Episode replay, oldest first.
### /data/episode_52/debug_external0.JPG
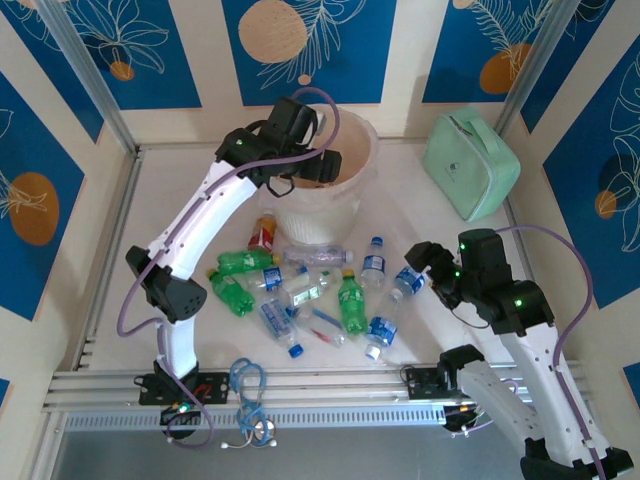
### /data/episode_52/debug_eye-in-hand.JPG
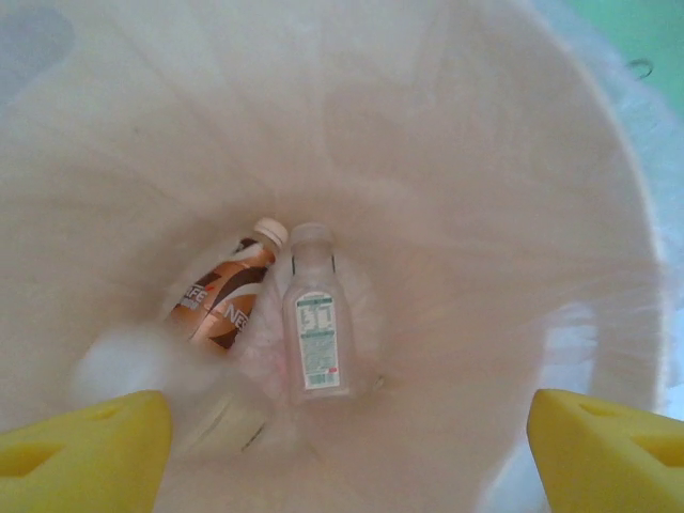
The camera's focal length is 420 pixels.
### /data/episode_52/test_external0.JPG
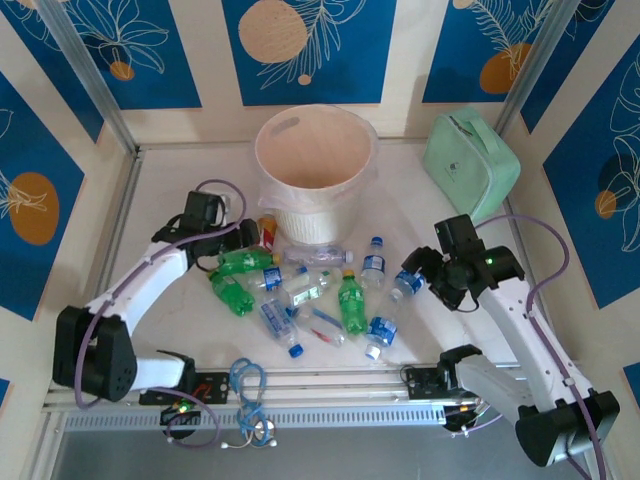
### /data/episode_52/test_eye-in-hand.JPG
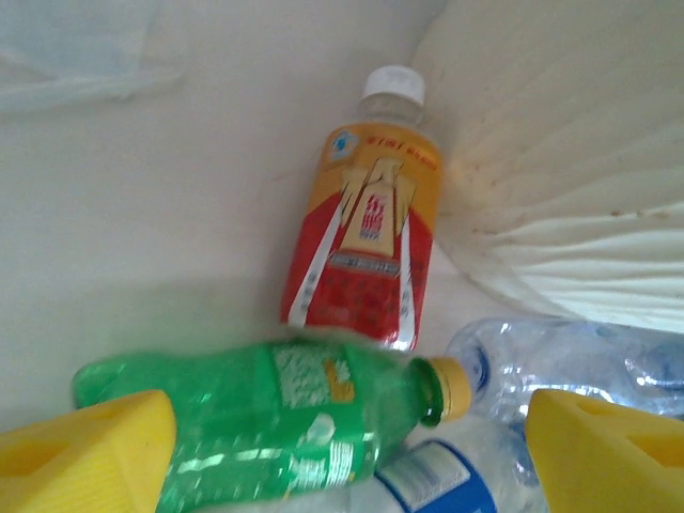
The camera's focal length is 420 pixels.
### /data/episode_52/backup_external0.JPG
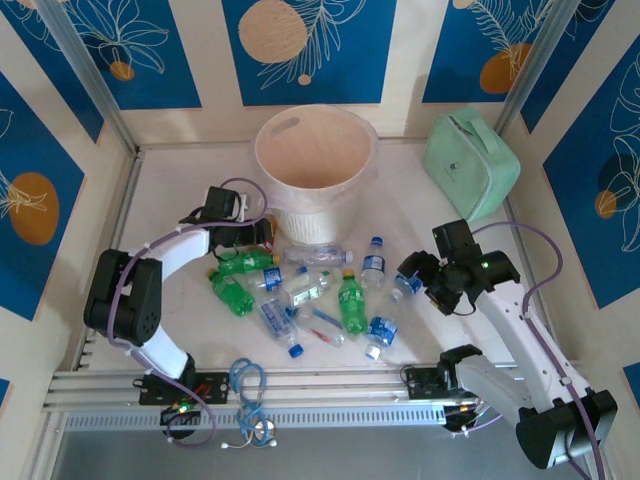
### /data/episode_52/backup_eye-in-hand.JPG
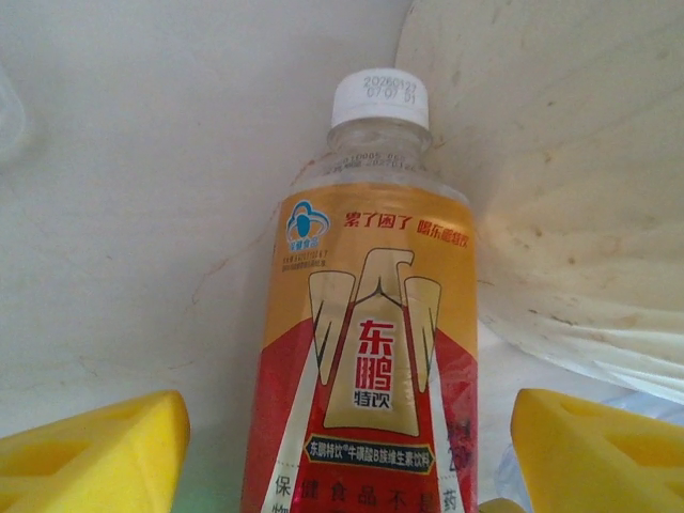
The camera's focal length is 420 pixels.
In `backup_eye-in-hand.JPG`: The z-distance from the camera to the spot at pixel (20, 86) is 12.3 cm.
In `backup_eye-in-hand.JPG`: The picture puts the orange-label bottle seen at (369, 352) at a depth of 9.5 cm.
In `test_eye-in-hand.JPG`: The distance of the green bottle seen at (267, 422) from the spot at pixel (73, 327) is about 9.7 cm.
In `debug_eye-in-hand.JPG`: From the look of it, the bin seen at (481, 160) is 20.5 cm from the camera.
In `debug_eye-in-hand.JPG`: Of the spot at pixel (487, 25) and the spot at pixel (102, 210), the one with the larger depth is the spot at pixel (102, 210).
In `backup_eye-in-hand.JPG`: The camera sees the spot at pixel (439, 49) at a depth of 13.0 cm.
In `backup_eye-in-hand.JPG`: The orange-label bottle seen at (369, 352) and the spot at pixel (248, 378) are 6.1 cm apart.
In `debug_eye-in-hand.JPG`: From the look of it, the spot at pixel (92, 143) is 21.7 cm from the camera.
